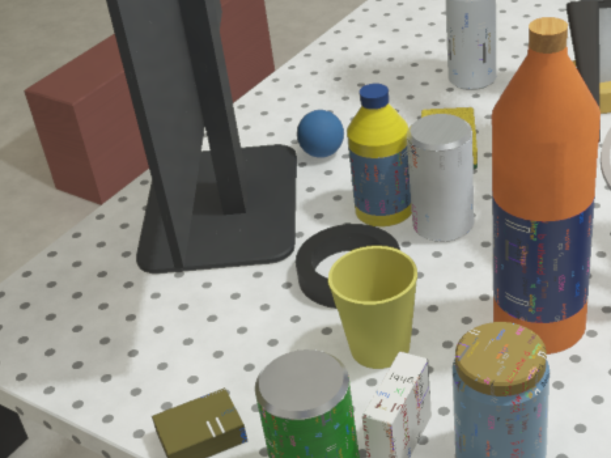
what is distance between the cup at (x=378, y=319) and the can at (x=441, y=177)
Answer:
20.0cm
What's the z-distance of the can at (x=441, y=177) from the camera?
Answer:
104.6cm
Could you estimate how far the cup at (x=378, y=319) is from the camera?
Answer:
91.4cm
